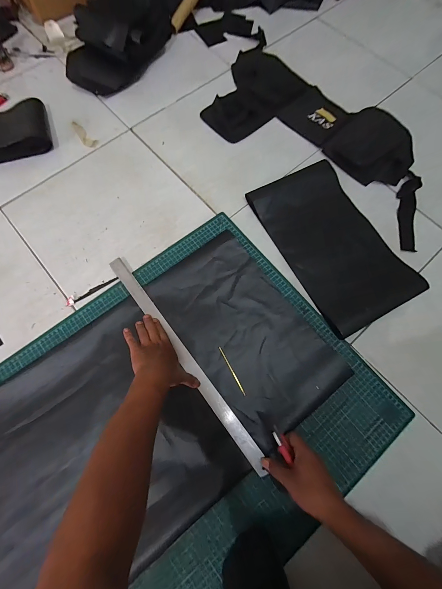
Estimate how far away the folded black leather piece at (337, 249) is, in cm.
58.2
